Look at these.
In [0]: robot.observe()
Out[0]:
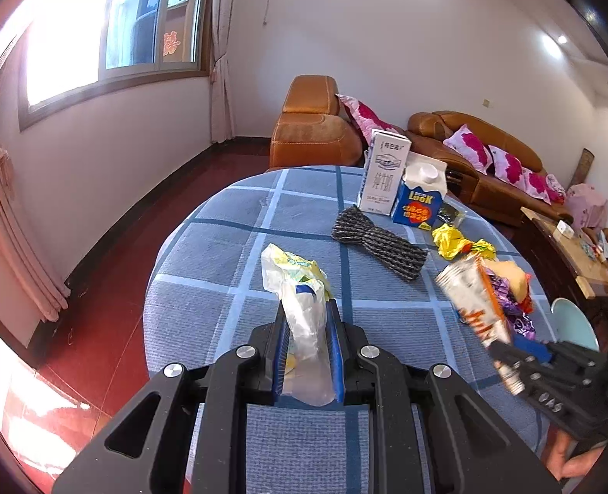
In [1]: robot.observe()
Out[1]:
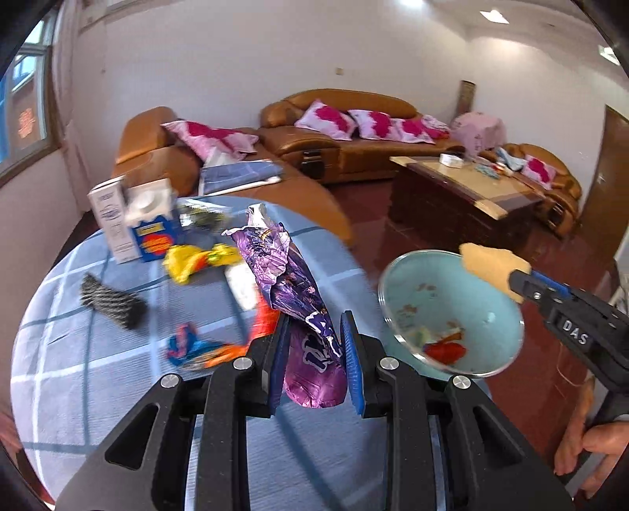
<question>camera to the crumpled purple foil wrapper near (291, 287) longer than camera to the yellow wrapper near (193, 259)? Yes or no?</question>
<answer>no</answer>
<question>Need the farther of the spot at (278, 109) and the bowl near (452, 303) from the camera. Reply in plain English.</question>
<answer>The spot at (278, 109), by depth.</answer>
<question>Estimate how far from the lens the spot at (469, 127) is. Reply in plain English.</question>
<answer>The camera is 267.3 centimetres from the spot at (469, 127).</answer>
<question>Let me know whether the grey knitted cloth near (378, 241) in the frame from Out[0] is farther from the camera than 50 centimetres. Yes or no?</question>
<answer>no</answer>
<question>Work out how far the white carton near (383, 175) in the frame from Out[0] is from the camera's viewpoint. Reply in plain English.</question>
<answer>Looks like 33.4 centimetres.</answer>
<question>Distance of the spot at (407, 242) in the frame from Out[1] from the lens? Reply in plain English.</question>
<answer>Looks like 145.5 centimetres.</answer>
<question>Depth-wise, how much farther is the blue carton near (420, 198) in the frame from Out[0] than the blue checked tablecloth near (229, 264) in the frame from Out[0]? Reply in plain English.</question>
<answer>The blue carton near (420, 198) in the frame from Out[0] is 7.7 centimetres farther back.</answer>
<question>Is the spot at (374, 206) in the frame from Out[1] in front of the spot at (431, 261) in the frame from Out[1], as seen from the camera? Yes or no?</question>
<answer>no</answer>
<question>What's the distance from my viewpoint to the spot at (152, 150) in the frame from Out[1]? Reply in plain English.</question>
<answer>Estimated at 91.8 centimetres.</answer>
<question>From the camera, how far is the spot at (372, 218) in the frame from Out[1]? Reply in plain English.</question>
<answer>Maybe 166.4 centimetres.</answer>
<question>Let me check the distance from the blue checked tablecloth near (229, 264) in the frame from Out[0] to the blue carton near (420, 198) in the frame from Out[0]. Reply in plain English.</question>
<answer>Estimated: 28.7 centimetres.</answer>
